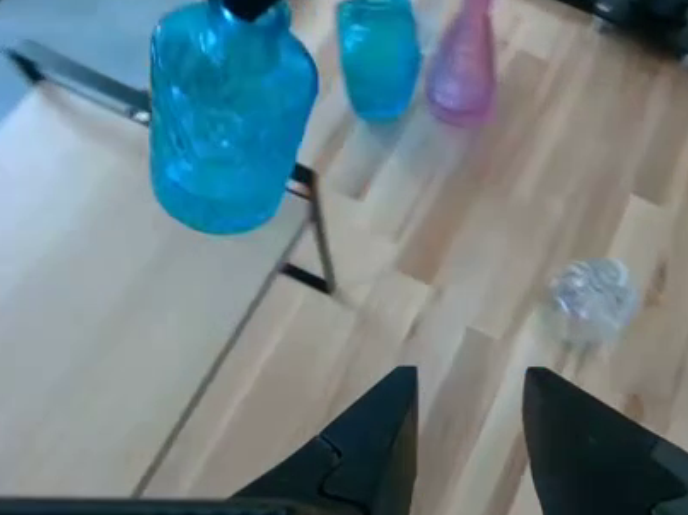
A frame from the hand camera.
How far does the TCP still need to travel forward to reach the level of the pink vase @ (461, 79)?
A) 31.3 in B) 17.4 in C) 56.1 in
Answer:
B
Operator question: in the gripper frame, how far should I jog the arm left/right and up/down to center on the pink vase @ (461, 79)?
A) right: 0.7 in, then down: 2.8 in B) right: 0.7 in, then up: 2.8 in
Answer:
B
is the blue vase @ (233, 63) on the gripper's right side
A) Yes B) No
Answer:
B
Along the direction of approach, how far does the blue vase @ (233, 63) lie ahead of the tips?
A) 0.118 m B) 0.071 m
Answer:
A
